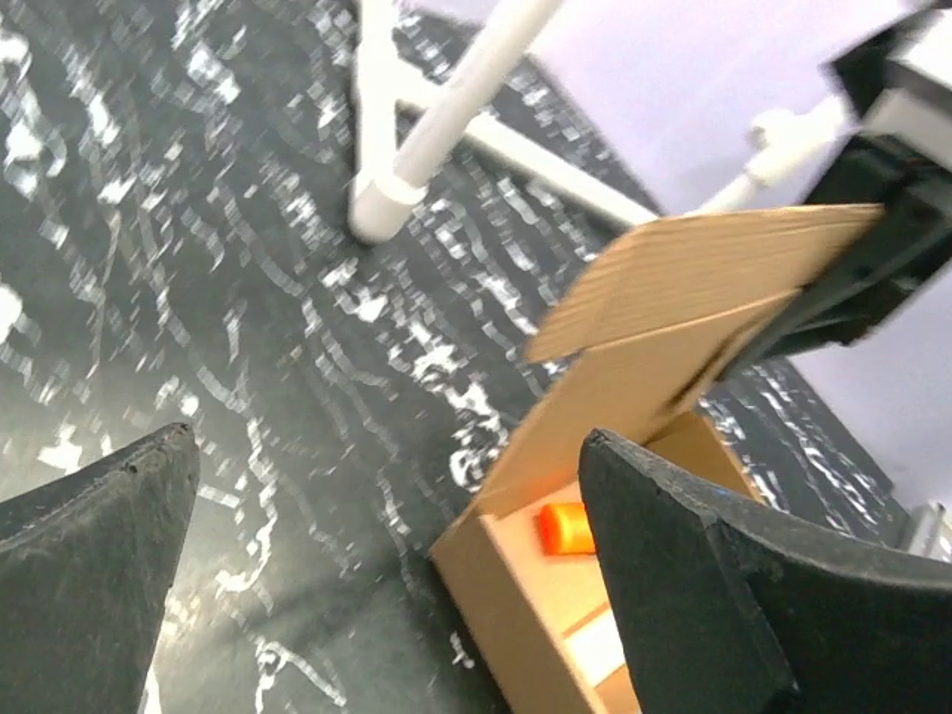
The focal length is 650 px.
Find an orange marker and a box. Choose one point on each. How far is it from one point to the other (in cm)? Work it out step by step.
Orange marker: pixel (564, 519), depth ≈ 33.1 cm
Box: pixel (686, 283), depth ≈ 22.6 cm
Offset in the image plane ≈ 11.0 cm
Depth offset = 33.1 - 22.6 = 10.5 cm
Total distance = √(offset in the image plane² + depth offset²) = √(11.0² + 10.5²) = 15.2 cm
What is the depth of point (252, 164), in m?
0.410
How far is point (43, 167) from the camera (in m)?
0.322
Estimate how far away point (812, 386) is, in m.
0.706
